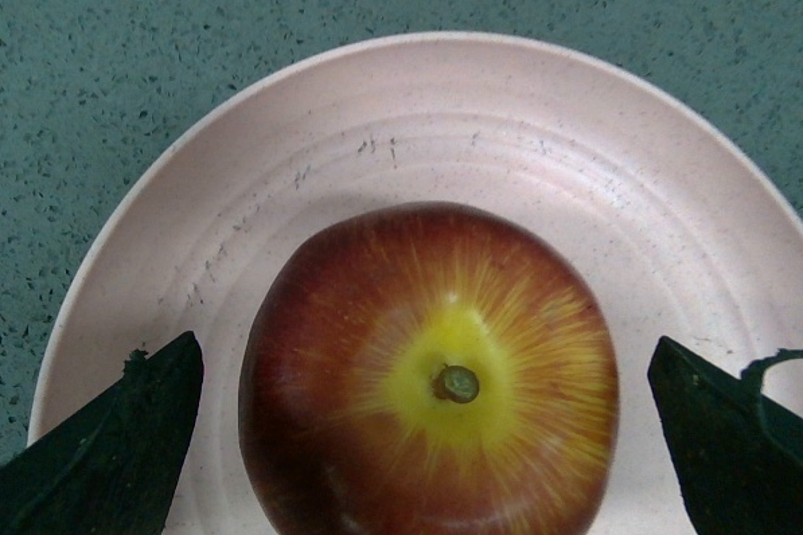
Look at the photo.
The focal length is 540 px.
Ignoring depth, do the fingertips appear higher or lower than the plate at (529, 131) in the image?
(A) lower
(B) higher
(A)
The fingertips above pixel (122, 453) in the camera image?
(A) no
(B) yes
(B)
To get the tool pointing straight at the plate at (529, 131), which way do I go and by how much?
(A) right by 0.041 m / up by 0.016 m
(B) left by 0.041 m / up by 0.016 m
(A)
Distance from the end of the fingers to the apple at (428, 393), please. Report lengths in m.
0.014 m
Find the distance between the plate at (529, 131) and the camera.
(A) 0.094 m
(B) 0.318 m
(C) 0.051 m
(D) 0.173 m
(D)
